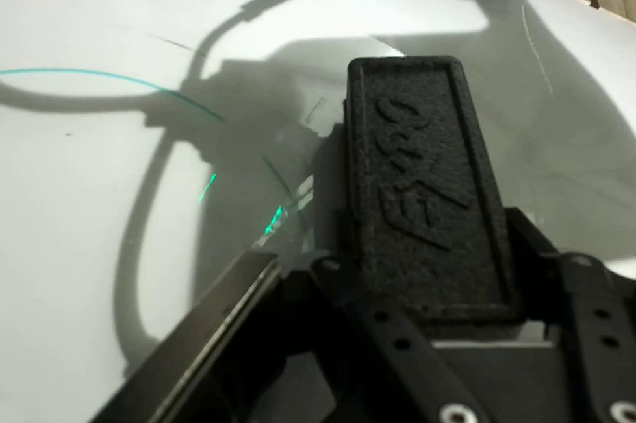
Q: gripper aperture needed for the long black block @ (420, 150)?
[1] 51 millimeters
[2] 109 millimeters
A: 1
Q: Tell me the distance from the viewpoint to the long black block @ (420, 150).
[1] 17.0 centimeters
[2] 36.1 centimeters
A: 1
